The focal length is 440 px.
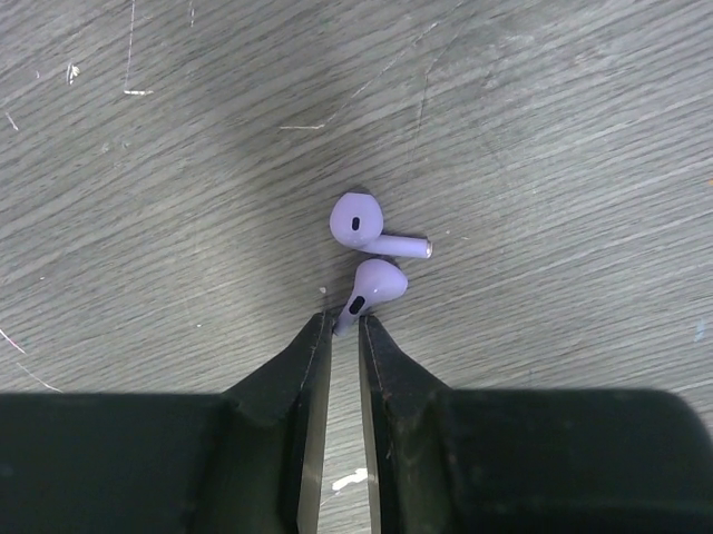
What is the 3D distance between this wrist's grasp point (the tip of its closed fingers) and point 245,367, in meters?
0.044

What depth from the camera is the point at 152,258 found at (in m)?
0.146

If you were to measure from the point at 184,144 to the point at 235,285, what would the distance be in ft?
0.158

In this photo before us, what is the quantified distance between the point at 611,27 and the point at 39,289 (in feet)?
0.637

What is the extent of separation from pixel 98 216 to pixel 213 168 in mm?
43

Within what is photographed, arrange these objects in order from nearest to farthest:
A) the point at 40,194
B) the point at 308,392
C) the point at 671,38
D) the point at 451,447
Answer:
1. the point at 451,447
2. the point at 308,392
3. the point at 671,38
4. the point at 40,194

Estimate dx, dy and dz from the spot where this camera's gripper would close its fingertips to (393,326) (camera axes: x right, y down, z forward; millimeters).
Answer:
(17, 1, 4)

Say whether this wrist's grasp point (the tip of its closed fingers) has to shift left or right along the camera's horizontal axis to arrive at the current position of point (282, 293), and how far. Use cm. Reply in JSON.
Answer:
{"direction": "left", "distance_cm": 2.1}

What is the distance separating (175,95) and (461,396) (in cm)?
12.1

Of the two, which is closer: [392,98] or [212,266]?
[392,98]

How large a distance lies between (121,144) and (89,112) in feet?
0.038

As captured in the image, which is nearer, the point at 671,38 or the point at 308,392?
the point at 308,392

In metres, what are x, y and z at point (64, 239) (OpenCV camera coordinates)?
(-0.095, -0.011, 0.144)

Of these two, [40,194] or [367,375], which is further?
[40,194]

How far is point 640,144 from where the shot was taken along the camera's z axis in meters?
0.123

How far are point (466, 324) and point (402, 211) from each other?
47 mm

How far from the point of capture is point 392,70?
0.386 ft

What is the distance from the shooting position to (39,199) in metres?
0.138

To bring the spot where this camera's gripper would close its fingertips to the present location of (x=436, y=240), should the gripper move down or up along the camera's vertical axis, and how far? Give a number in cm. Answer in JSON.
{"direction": "up", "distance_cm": 2.8}

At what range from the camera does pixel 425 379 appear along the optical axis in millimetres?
89

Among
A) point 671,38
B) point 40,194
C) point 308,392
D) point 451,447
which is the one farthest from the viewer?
point 40,194

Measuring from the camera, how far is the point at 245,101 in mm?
123

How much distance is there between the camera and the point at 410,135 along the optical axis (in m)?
0.125

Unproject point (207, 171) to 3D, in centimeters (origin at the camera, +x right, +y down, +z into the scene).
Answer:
(-4.3, -3.0, 13.2)

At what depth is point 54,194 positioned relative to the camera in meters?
0.137

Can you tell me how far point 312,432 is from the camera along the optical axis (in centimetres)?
9.1

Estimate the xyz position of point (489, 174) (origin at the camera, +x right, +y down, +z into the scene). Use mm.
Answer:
(41, -29, 129)
